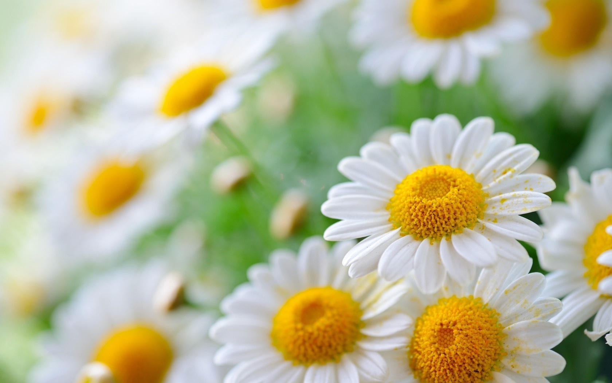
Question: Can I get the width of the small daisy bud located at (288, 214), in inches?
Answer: 0.3 in

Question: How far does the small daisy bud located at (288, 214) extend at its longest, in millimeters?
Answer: 11 mm

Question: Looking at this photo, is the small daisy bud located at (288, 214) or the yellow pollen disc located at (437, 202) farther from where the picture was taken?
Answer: the small daisy bud

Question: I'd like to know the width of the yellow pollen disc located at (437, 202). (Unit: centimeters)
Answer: 1.6 cm

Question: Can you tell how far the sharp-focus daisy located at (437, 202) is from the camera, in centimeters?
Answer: 13.7 cm

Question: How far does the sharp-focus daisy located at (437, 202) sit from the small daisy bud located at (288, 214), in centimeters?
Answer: 5.1 cm

